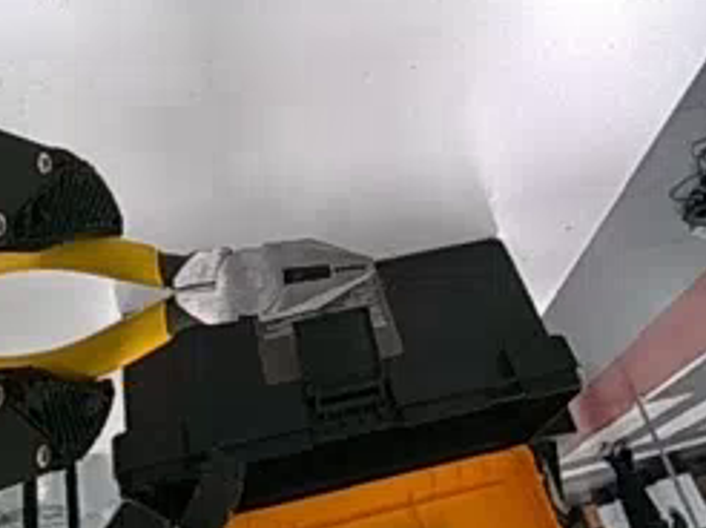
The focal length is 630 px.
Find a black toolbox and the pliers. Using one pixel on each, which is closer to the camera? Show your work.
Black toolbox: pixel (377, 417), depth ≈ 45.5 cm
Pliers: pixel (271, 282), depth ≈ 18.6 cm
Compare the depths: 18.6 < 45.5
Closer: pliers
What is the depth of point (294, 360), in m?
0.480
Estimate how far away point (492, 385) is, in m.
0.460
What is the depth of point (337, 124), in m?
0.375
